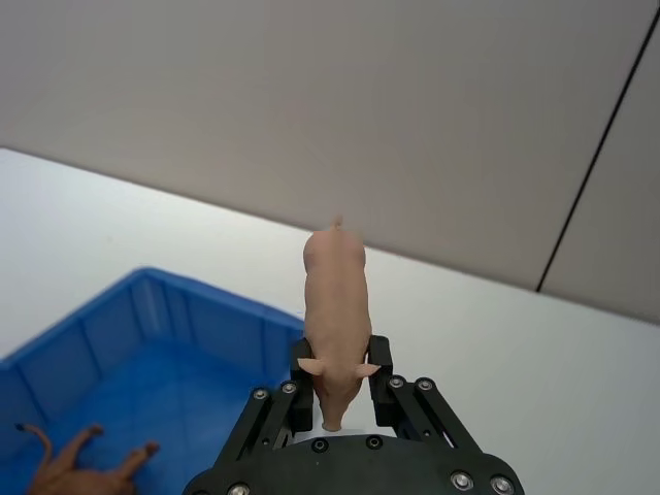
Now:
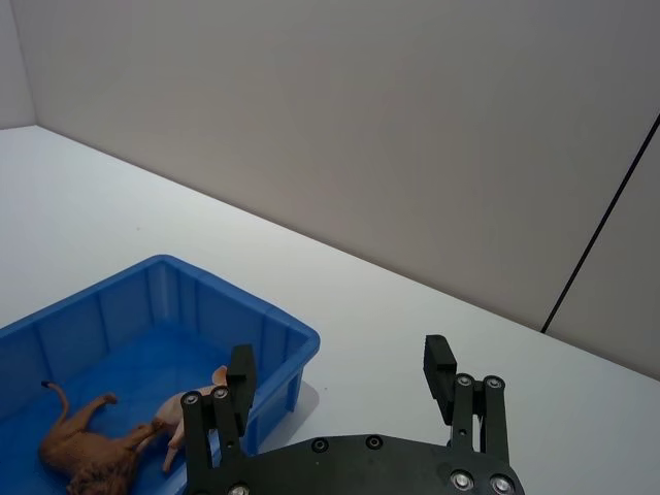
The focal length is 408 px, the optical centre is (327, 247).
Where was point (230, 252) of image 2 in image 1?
[213, 254]
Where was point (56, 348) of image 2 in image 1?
[44, 385]
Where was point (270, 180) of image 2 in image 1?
[244, 174]
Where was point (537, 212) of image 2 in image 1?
[521, 174]
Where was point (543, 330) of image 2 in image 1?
[539, 288]
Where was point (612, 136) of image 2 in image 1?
[588, 88]
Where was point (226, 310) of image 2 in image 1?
[220, 318]
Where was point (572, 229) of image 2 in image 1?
[557, 187]
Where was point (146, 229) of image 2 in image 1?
[121, 241]
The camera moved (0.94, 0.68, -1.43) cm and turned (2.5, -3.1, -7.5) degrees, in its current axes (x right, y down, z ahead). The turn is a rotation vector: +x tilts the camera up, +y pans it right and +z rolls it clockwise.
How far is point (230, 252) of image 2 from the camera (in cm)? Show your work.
Match in image 1: (213, 254)
Lens distortion: small
Corrected for the turn = (213, 254) rotated by (-2.5, 3.1, 7.5) degrees = (235, 258)
Shift in y = 258 − 252 = 6 px, too small to triangulate
Depth ≈ 51.4 cm
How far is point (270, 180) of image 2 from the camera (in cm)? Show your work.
Match in image 1: (244, 174)
Lens distortion: small
Corrected for the turn = (244, 174) rotated by (-2.5, 3.1, 7.5) degrees = (276, 184)
Shift in x = 276 − 270 = 6 px, too small to triangulate
Depth ≈ 57.6 cm
